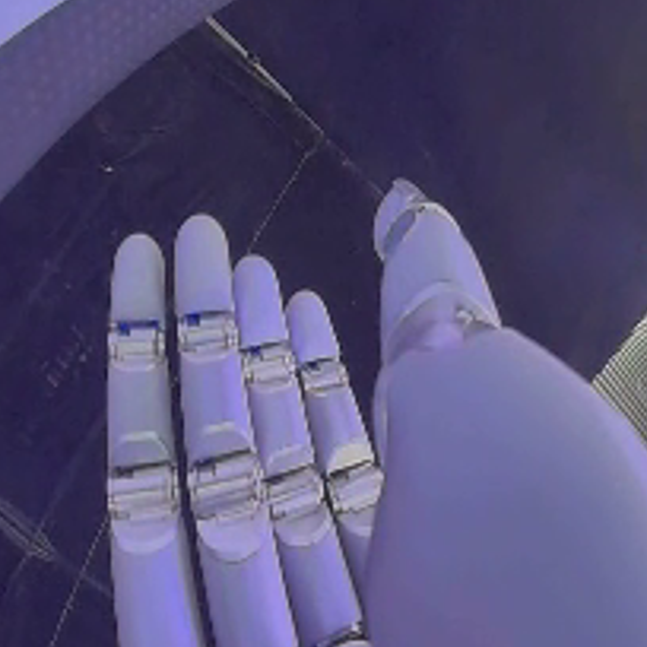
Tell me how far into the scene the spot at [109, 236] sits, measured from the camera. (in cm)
76 centimeters

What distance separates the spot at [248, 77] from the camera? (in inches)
37 inches

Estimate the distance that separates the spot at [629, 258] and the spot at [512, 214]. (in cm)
37 centimeters

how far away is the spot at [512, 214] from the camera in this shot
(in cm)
100 centimeters

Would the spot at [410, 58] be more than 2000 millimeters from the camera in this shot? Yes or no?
no

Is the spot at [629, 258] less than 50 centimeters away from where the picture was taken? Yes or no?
no

